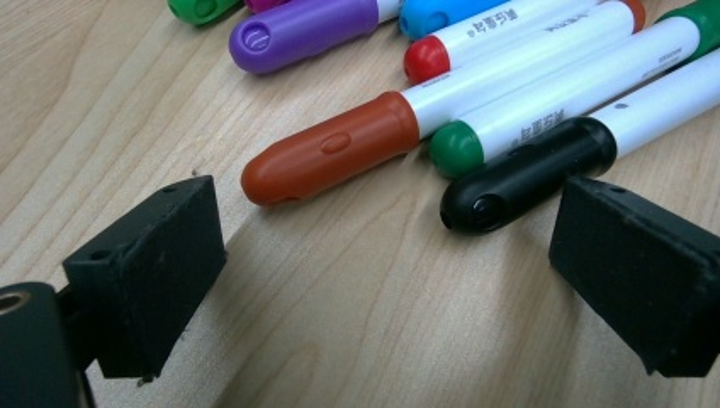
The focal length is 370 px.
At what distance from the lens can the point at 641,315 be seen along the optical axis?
0.066 metres

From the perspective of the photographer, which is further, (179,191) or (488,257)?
(488,257)

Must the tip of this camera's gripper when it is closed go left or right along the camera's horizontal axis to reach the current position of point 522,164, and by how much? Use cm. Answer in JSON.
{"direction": "right", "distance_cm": 2.9}

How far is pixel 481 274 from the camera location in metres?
0.095

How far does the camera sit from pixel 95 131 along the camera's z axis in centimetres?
11.1

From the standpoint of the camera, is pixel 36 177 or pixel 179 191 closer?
pixel 179 191

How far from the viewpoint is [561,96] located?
10.1 cm

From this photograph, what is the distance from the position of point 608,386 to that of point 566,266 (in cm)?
3.0

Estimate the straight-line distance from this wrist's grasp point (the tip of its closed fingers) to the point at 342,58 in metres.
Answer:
0.059

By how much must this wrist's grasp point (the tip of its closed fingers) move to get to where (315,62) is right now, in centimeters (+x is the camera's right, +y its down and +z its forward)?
(-2.5, -5.4, 1.0)

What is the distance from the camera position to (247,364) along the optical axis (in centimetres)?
8.6

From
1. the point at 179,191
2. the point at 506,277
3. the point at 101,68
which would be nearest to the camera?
the point at 179,191

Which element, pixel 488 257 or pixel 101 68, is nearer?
pixel 488 257

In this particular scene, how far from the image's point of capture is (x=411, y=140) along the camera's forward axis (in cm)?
9.9

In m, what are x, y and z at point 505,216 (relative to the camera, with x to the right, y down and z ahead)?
(0.035, 0.003, 0.088)

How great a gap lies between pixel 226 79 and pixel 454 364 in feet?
0.354

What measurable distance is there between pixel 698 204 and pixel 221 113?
0.143 metres

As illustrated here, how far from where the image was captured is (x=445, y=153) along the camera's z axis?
0.096 meters

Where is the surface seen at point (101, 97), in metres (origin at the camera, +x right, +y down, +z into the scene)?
(-0.082, -0.034, 0.117)

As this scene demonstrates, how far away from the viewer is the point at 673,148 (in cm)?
11.1

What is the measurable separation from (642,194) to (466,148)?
0.056 metres

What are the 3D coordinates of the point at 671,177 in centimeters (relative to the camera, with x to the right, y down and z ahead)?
(9.2, -0.8, 10.7)

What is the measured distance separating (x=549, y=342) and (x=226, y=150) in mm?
101

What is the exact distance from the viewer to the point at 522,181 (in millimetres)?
88

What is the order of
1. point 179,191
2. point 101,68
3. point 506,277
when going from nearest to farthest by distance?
point 179,191, point 506,277, point 101,68

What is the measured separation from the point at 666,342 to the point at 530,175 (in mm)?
42

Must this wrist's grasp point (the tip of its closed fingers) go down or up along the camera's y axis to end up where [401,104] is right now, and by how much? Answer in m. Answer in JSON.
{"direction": "up", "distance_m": 0.033}
